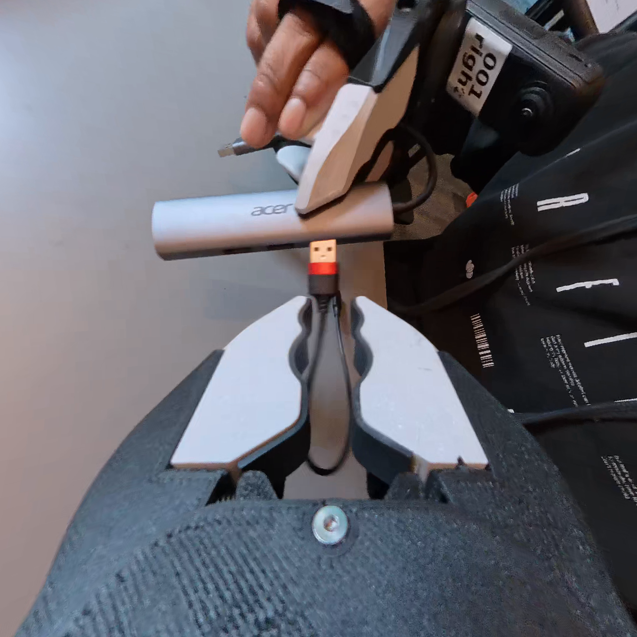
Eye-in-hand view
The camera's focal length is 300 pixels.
### In terms of depth, which comes first from the camera: point 40,432 or point 523,343? Tell me briefly.
Point 40,432, I think.

### In terms of depth, which comes first from the camera: point 476,179 or point 124,420? Tell me briefly.
Point 124,420, I think.

### In terms of depth, which comes first from the camera: point 201,5 or point 223,475? Tell me briefly.
Point 223,475, I think.

### What's the depth of point 2,335 in this frame? Answer in a sentence.
The camera is 0.160 m from point 2,335.

### What's the distance between point 201,5 and point 124,420? Tell me briefly.
Best guess: 0.353 m.

### In the actual world, point 523,343 is how far from point 2,335? Tell me briefly.
Just about 0.334 m.

